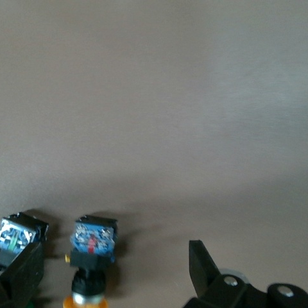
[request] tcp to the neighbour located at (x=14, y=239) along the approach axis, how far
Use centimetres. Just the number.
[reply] 4.6
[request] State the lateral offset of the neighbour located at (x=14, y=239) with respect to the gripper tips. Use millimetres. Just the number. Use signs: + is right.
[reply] -89
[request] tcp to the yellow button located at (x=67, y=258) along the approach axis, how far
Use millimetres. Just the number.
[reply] 44
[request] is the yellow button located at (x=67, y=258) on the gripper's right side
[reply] No
